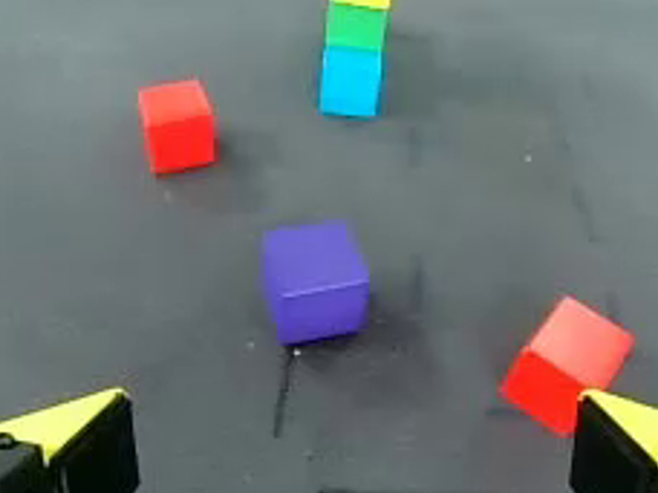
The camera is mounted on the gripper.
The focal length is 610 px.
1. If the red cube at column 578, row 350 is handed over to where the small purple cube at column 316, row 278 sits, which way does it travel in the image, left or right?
left
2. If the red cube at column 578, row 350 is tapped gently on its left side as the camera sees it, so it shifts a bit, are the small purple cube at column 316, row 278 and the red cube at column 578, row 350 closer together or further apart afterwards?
further apart
